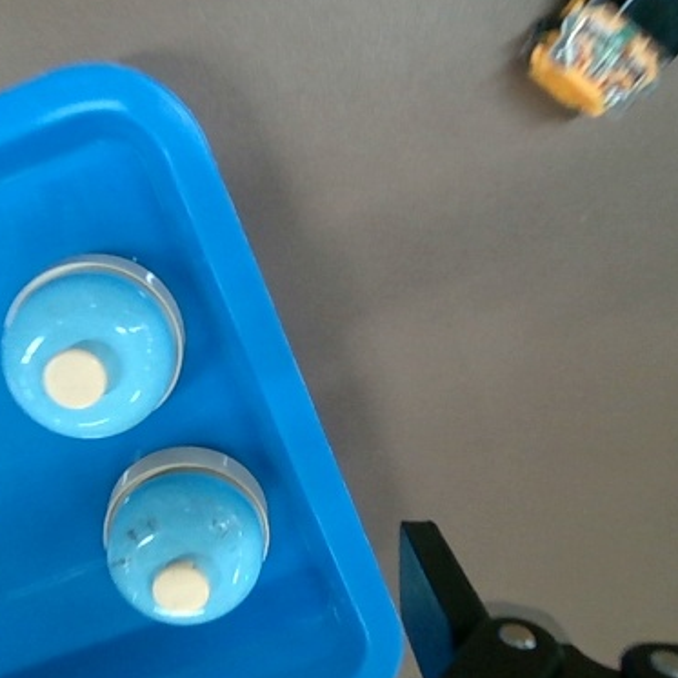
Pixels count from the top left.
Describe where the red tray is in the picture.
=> The tray is blue, not red; it's on the left
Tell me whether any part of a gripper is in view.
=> Yes, at the bottom right
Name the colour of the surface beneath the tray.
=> Greyish brown
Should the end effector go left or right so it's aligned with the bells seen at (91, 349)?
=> left
